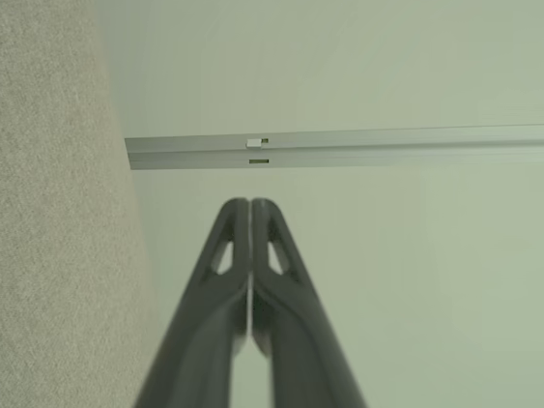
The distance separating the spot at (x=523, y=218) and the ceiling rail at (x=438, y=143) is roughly 217 millimeters.
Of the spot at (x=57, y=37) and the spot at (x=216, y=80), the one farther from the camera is the spot at (x=216, y=80).
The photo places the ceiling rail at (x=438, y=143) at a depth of 774 millimeters.
